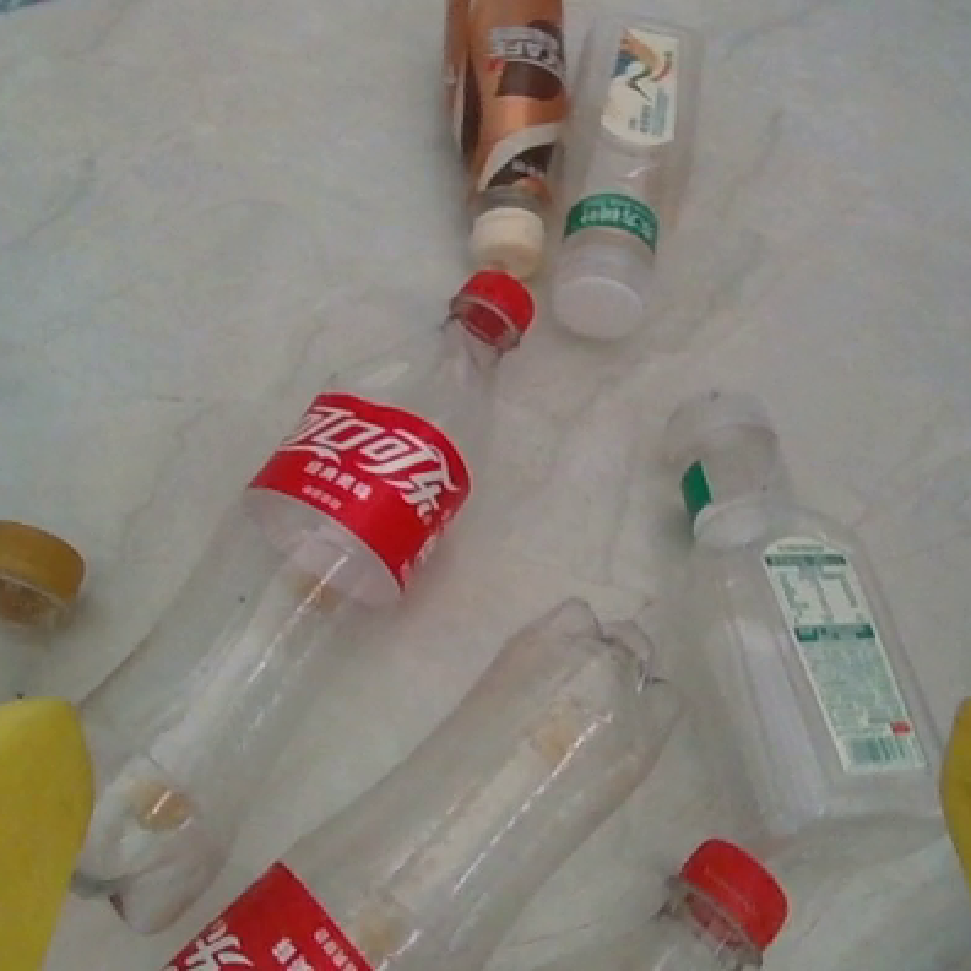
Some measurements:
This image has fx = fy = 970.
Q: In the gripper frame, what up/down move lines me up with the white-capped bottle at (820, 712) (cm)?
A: down by 13.2 centimeters
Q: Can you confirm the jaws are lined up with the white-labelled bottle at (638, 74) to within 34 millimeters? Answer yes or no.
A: no
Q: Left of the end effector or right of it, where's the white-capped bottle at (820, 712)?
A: right
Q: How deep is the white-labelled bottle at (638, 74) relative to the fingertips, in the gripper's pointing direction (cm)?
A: ~38.1 centimeters
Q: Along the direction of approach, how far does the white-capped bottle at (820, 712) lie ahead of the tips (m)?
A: ~0.138 meters
